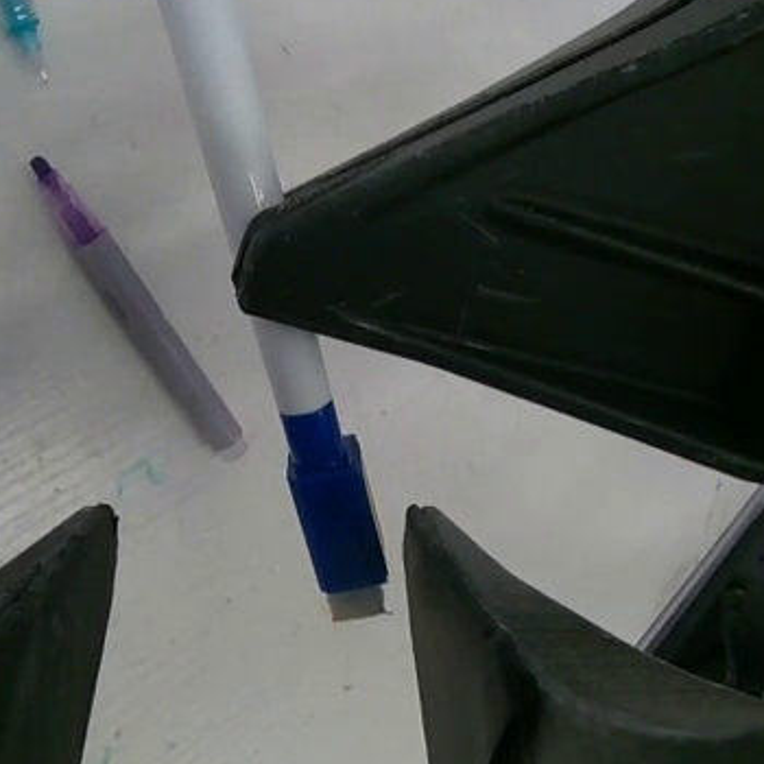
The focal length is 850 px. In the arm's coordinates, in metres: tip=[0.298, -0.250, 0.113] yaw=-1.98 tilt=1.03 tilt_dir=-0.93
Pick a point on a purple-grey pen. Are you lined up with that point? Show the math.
Purple-grey pen: pixel (118, 287)
Going straight down, the gripper lands at: (263, 516)
Offset right in the image ≈ 0.024 m (measured parallel to the ground, though from here the point appears left of the landing spot)
Offset up in the image ≈ 0.048 m
Image right, in the arm's axes = (cos(yaw), sin(yaw)) = (cos(-1.98), sin(-1.98)) = (-0.398, -0.917)
Image up, in the arm's axes = (-sin(yaw), cos(yaw)) = (0.917, -0.398)
Move = offset right × image right + offset up × image up = 0.024 × (-0.398, -0.917) + 0.048 × (0.917, -0.398) = (0.034, -0.041) m
New position = tip + move = (0.298, -0.250) + (0.034, -0.041) = (0.332, -0.291) m
Length of the move = √(0.034² + (-0.041)²) = 0.053 m
Lined up (within 0.02 m)? 0.053 ≥ 0.02, so no
